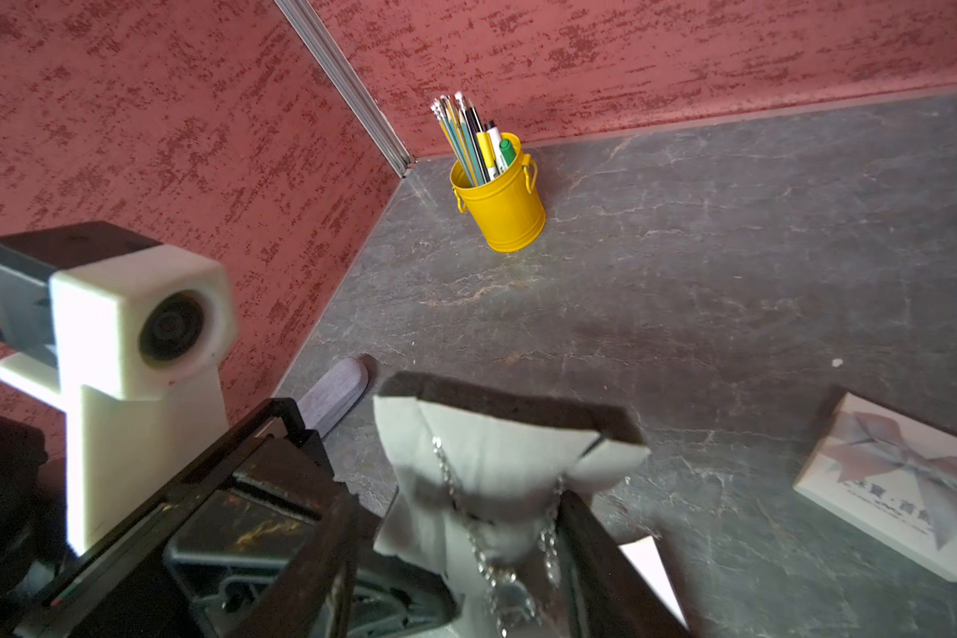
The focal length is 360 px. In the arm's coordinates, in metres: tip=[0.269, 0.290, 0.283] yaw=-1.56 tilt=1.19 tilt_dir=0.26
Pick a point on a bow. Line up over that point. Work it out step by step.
Bow: pixel (874, 450)
Going straight down, the gripper lands at: (453, 516)
Gap right in the picture ≈ 0.170 m
Gap up in the picture ≈ 0.060 m
Picture right, in the arm's axes = (cos(yaw), sin(yaw)) = (cos(-1.56), sin(-1.56)) = (0.011, -1.000)
Picture up, in the arm's axes = (-sin(yaw), cos(yaw)) = (1.000, 0.011)
Move = gap right * picture right + gap up * picture up = 0.170 * (0.011, -1.000) + 0.060 * (1.000, 0.011) = (0.062, -0.169) m
Goal = tip + move = (0.269, 0.290) + (0.062, -0.169) = (0.331, 0.121) m
Distance to move = sqrt(0.062^2 + (-0.169)^2) = 0.180 m
Lined up already (within 0.02 m)? 0.180 >= 0.02, so no
